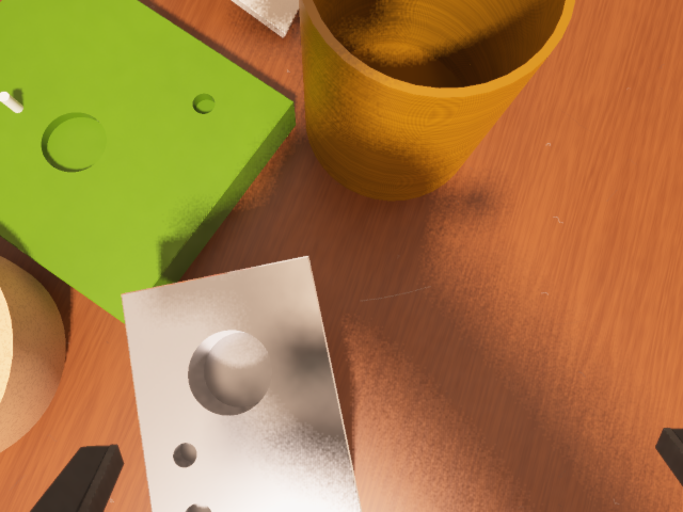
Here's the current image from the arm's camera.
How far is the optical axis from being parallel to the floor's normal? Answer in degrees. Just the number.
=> 11
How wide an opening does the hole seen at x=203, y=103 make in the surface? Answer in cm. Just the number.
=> 1
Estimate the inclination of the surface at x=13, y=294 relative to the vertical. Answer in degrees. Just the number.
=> 1
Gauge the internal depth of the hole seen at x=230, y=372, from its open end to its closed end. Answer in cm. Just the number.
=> 2
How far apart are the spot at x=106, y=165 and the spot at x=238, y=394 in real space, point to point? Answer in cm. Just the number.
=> 12
